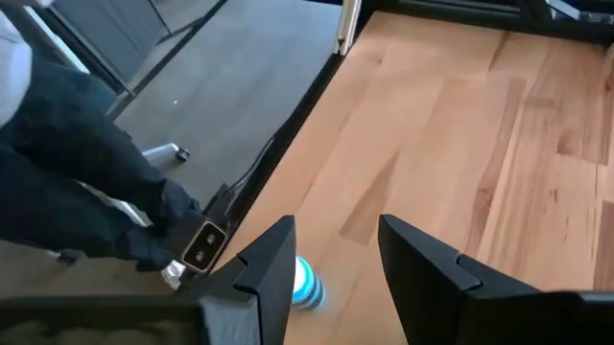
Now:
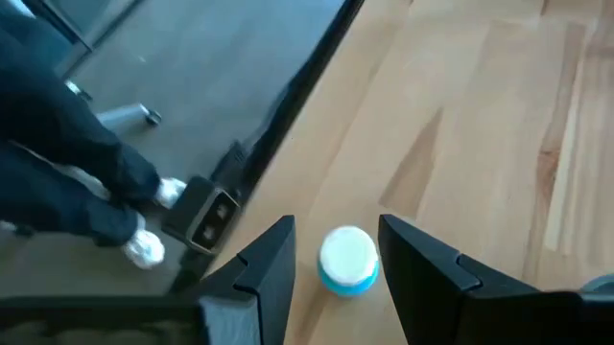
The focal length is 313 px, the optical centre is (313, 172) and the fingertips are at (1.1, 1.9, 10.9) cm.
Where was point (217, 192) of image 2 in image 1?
[205, 223]
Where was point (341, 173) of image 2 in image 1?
[311, 208]
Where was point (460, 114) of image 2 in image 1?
[414, 156]
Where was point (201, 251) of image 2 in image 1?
[195, 271]
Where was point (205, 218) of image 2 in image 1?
[196, 244]
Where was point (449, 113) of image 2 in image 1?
[404, 155]
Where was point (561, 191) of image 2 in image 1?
[492, 226]
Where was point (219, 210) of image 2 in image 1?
[209, 238]
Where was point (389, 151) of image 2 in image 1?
[351, 189]
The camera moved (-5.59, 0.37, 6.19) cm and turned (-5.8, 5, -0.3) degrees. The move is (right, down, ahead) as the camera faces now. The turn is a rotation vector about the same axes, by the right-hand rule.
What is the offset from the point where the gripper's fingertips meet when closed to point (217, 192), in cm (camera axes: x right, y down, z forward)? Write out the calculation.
Same point in image 1: (205, 223)
Lens distortion: small
Corrected for the turn = (205, 223) rotated by (5.8, -5, 0.3) degrees = (175, 191)
Disparity in x = 175 - 217 = -42 px
Pixels from centre = 175 - 313 = -138 px
Depth = (focal length * move right - pixels from centre * move ahead) / disparity = (313 * (-5.59) - (-138) * 6.19) / (-42) = (-1749.67 - (-854.22)) / (-42) = -895.45 / (-42) = 21.3 cm
Right of the camera = (x - centre x) * depth / focal length = (217 - 313) * 21.3 / 313 = -6.5 cm
Down from the camera = (y - centre y) * depth / focal length = (192 - 172) * 21.3 / 313 = 1.4 cm
Offset = (right, down, depth) - fingertips = (-6.5, 1.4, 21.3) - (1.1, 1.9, 10.9) = (-7.6, -0.5, 10.4) cm
Between the fingers? no
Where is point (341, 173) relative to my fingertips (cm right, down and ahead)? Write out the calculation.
Same point in image 1: (311, 208)
Lens distortion: small
Corrected for the turn = (311, 208) rotated by (5.8, -5, 0.3) degrees = (284, 176)
Disparity in x = 284 - 341 = -57 px
Pixels from centre = 284 - 313 = -29 px
Depth = (focal length * move right - pixels from centre * move ahead) / disparity = (313 * (-5.59) - (-29) * 6.19) / (-57) = (-1749.67 - (-179.51)) / (-57) = -1570.16 / (-57) = 27.5 cm
Right of the camera = (x - centre x) * depth / focal length = (341 - 313) * 27.5 / 313 = 2.5 cm
Down from the camera = (y - centre y) * depth / focal length = (173 - 172) * 27.5 / 313 = 0.1 cm
Offset = (right, down, depth) - fingertips = (2.5, 0.1, 27.5) - (1.1, 1.9, 10.9) = (1.4, -1.8, 16.6) cm
Between the fingers? no
